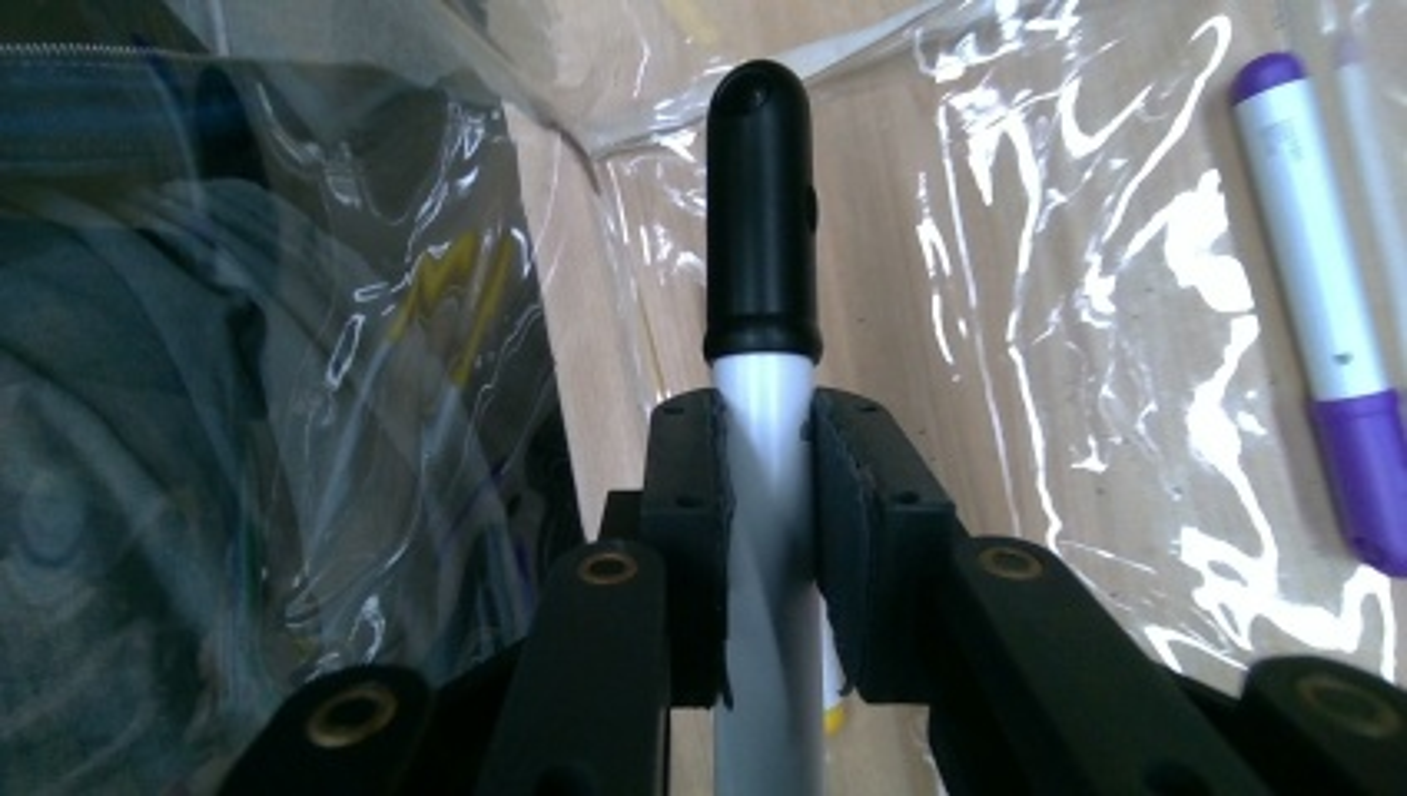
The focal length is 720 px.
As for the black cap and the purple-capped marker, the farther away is the purple-capped marker.
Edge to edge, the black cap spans 0.02m.
